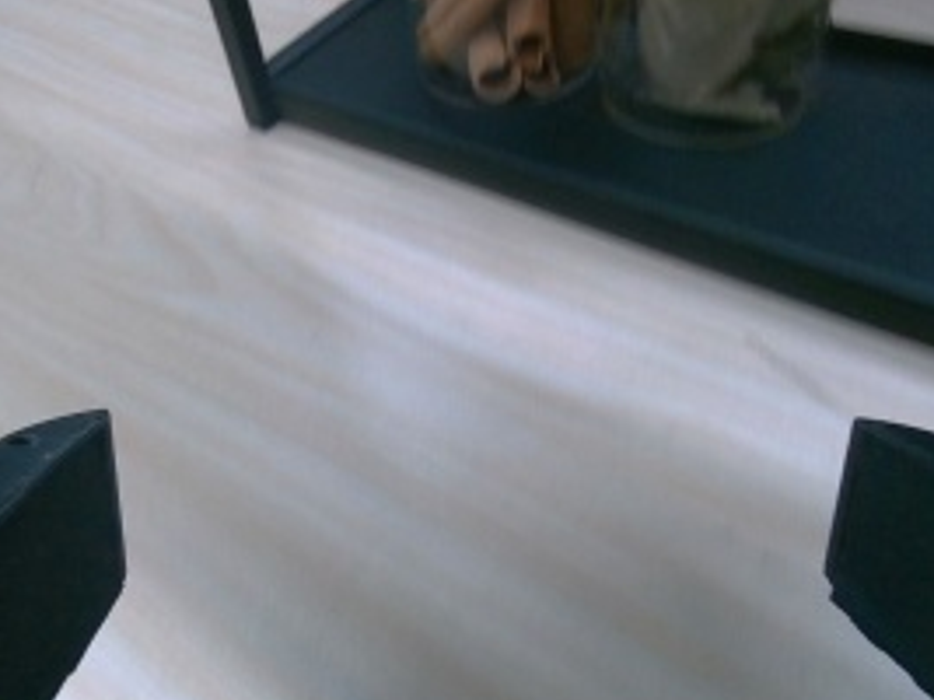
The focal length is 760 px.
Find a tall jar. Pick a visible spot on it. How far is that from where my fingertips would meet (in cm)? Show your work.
Where the fingertips would meet: pixel (460, 446), depth ≈ 11.2 cm
Tall jar: pixel (715, 29), depth ≈ 20.4 cm
Forward = object depth − fingertip depth = 20.4 − 11.2 = 9.2 cm
Right of the fingertips ≈ 7.7 cm
Down from the fingertips ≈ -10.6 cm
Straight-line distance = √(forward² + right² + down²) = √(9.2² + 7.7² + (-10.6)²) = 16.0 cm
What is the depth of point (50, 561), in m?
0.074
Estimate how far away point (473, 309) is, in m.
0.226
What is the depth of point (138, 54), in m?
0.346
